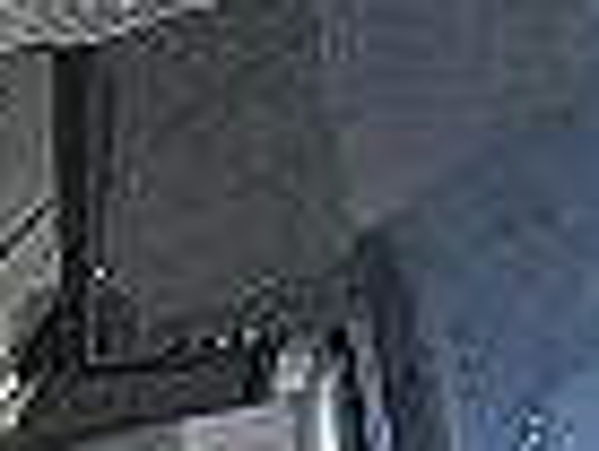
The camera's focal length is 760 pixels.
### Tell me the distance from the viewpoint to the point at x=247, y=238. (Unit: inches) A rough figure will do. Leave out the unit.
19

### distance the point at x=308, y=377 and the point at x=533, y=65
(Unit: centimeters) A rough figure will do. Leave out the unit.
22

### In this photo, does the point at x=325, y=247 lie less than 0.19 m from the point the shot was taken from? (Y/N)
N.

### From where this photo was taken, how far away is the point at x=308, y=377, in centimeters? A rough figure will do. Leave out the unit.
34

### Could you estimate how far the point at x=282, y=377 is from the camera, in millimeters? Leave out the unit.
342

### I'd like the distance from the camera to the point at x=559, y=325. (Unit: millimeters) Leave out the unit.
392

